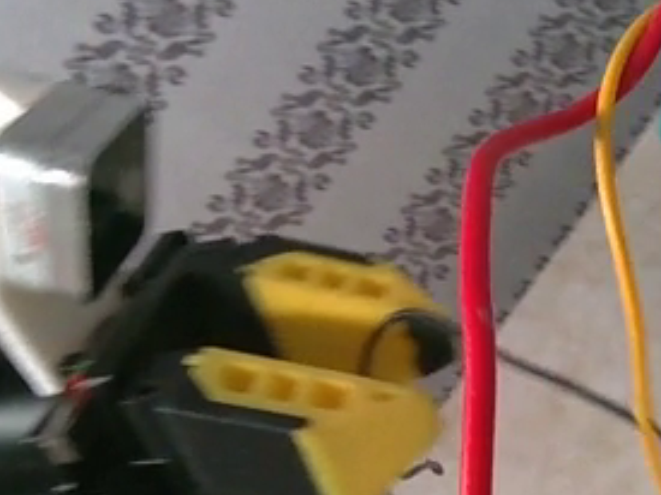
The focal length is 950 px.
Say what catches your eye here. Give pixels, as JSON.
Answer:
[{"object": "red cable", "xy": [477, 385]}, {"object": "yellow cable", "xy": [645, 385]}]

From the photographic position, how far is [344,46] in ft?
2.450

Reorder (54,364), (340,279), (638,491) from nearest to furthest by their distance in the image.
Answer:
(54,364), (340,279), (638,491)

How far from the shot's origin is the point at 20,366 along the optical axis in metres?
0.265

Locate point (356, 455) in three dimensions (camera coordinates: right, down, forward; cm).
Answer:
(0.7, 5.2, 23.6)

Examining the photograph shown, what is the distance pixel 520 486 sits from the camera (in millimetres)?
631

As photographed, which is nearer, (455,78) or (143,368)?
(143,368)

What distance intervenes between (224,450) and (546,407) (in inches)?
18.22

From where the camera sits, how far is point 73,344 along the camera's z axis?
260 mm

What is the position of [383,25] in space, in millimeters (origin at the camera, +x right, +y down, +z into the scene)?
(42, -168, 751)

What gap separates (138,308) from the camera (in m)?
0.271

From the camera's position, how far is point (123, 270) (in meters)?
0.282

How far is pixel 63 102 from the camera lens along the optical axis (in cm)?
24.4

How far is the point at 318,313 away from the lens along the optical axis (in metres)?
0.279

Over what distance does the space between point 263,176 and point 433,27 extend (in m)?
0.177

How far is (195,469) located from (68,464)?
3.6 cm

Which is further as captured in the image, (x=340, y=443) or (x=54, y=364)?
(x=54, y=364)

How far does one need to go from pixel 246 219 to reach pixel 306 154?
6.9cm
